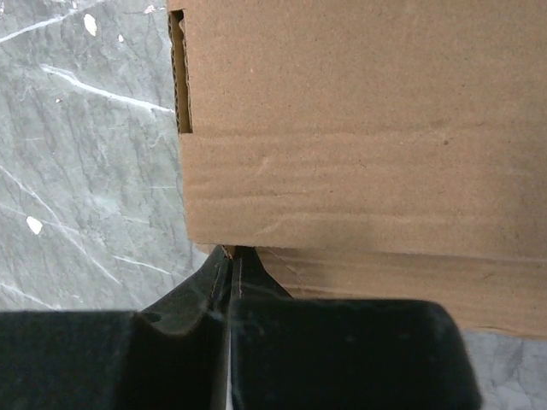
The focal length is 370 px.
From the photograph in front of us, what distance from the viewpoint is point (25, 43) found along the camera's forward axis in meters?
0.158

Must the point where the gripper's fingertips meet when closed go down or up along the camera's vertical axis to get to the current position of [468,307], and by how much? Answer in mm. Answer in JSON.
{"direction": "down", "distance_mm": 21}

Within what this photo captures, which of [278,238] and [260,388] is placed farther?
[278,238]

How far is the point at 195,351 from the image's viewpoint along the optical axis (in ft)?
0.153

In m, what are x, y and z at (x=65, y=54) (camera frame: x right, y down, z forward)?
(-0.091, -0.066, 0.156)

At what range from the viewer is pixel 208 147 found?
94mm

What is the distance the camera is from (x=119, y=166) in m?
0.165

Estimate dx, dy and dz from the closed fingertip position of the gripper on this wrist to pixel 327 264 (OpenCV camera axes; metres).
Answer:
(0.037, 0.006, 0.005)

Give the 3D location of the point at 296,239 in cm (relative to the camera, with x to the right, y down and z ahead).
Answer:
(0.6, 0.9, 9.6)

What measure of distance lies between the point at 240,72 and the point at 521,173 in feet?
0.219

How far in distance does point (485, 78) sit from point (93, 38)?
14.6 cm

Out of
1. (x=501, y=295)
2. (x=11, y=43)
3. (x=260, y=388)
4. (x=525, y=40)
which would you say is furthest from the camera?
(x=11, y=43)

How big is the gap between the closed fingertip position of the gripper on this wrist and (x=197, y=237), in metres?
0.049

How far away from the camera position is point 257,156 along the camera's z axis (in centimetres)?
9.2

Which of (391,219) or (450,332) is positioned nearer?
(450,332)

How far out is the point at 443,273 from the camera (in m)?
0.147

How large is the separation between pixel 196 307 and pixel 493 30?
0.275 feet

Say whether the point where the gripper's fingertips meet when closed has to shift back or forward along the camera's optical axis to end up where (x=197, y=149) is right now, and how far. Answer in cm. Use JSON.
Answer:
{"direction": "back", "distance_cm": 5.4}

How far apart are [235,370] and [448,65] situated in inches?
3.01

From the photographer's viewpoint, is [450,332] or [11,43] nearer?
[450,332]

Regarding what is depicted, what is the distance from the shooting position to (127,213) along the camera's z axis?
0.171 m

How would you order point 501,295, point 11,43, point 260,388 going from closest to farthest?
1. point 260,388
2. point 501,295
3. point 11,43

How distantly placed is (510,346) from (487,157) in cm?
10.2

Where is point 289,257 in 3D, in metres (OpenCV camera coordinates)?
(0.006, 0.022, 0.154)

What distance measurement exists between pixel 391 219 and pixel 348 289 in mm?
73

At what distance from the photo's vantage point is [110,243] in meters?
0.179

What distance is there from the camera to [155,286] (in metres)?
0.180
